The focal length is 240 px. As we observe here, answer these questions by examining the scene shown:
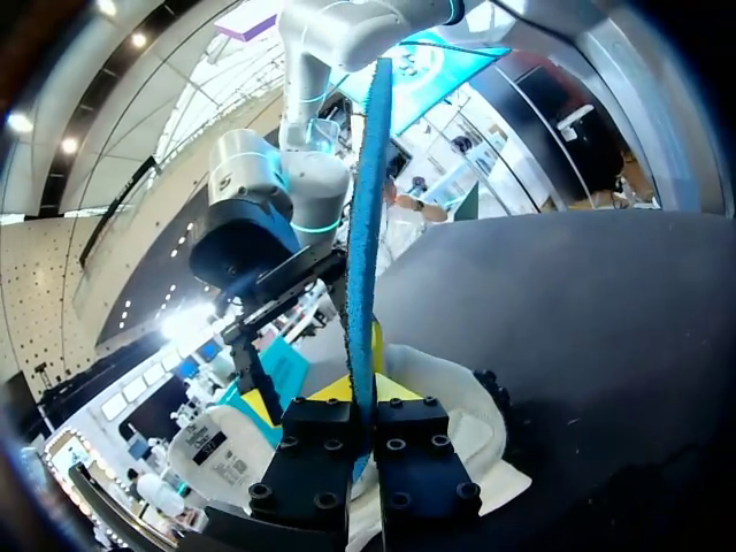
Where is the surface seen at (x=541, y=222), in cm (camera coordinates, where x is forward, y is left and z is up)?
(30.3, -27.7, 9.4)

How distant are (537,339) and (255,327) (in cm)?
25.3

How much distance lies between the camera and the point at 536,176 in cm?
139.2

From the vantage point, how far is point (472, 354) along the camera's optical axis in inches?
9.39

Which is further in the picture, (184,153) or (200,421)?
(184,153)

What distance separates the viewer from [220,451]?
0.416 ft

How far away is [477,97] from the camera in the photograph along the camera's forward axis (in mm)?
1203

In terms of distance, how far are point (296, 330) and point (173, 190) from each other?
16.382 ft

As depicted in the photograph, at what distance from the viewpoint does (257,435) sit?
0.469ft

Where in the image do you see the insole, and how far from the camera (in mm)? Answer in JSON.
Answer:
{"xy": [368, 207], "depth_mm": 62}

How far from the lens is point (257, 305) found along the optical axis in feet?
0.64

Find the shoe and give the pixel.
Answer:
(460,424)

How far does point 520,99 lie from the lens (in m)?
1.06

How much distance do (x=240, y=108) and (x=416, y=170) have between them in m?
4.18

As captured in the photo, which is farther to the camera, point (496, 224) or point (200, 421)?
point (496, 224)

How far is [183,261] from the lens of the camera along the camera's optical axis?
5106 millimetres

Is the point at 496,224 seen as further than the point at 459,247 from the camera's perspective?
No

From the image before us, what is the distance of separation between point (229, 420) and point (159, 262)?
7.01 meters

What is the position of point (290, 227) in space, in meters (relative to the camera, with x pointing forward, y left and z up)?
(0.234, 0.076, 0.055)
